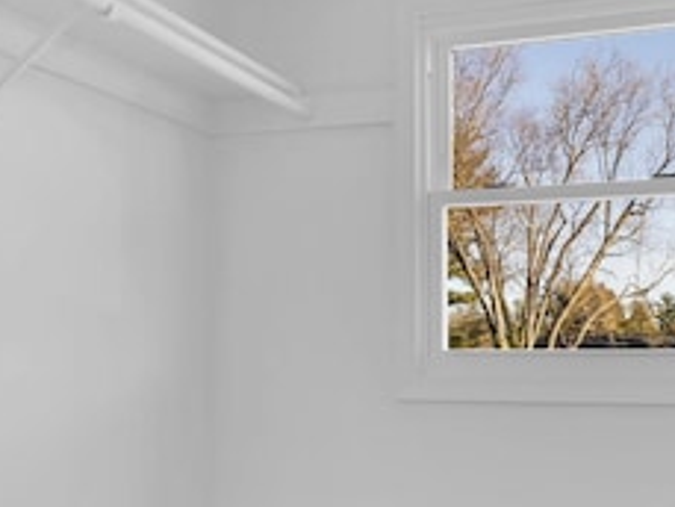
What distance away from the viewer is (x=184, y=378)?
9.71ft

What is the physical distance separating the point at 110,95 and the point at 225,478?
126 centimetres

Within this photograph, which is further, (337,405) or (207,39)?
(337,405)

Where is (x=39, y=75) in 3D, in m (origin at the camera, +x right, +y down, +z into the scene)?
(-0.73, -0.44, 2.48)

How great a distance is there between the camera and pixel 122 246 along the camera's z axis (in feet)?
8.97

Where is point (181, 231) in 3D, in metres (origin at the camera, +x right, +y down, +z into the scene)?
(-0.47, -0.06, 2.98)

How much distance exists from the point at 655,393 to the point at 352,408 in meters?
0.95

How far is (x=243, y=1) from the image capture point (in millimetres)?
3164

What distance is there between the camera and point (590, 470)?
2.51 metres

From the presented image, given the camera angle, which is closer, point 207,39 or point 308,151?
point 207,39

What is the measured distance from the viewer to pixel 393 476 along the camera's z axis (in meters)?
2.78

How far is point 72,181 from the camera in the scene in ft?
8.41

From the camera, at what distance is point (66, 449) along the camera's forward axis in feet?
8.15

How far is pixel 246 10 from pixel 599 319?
1.55 meters

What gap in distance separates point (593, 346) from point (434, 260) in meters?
0.57

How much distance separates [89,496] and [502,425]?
3.86ft

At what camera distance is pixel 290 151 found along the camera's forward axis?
303cm

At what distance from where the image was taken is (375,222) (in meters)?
2.87

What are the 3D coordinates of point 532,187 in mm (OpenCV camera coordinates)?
(603, -200, 2740)

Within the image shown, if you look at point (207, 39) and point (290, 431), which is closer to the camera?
point (207, 39)

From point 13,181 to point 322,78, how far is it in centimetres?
105
